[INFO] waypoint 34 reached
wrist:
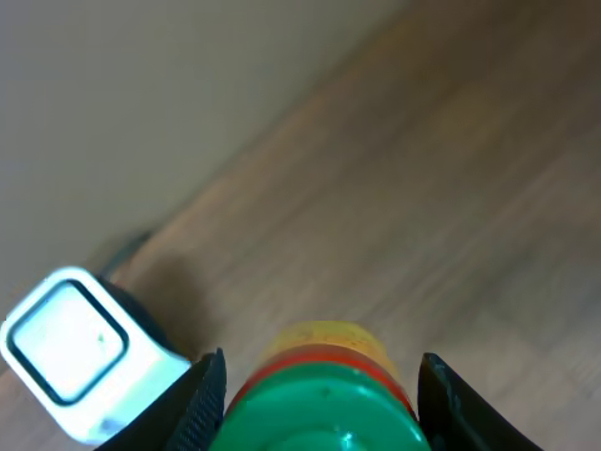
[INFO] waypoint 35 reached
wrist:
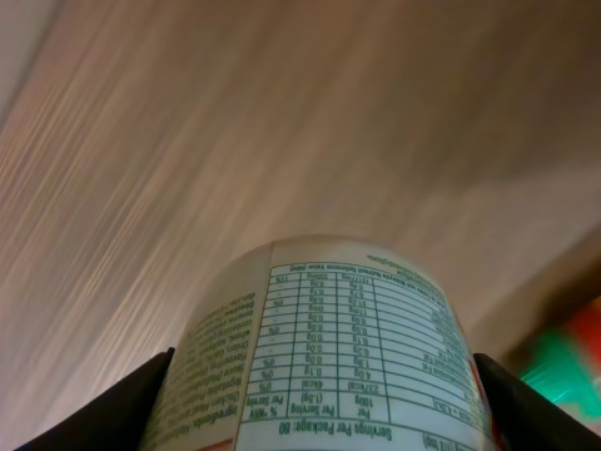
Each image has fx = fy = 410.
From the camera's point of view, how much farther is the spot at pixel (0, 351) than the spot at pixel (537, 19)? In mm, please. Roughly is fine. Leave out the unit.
62
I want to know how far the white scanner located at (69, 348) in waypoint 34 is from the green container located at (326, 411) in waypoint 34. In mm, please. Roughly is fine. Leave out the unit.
313
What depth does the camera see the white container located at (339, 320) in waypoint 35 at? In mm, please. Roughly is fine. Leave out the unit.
70
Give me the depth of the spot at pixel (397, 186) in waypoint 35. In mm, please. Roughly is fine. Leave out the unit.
219
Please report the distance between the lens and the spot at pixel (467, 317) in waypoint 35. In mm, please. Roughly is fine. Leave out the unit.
209
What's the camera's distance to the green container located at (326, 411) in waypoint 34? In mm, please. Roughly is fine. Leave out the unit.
74
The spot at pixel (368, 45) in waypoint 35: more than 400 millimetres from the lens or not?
no
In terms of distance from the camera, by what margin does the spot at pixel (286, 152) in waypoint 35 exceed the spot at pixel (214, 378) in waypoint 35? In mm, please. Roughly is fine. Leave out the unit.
166
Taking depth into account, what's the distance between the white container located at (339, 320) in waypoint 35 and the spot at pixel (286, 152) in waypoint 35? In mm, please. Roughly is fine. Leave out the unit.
174
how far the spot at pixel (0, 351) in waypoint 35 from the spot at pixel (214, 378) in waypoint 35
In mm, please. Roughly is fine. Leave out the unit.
274
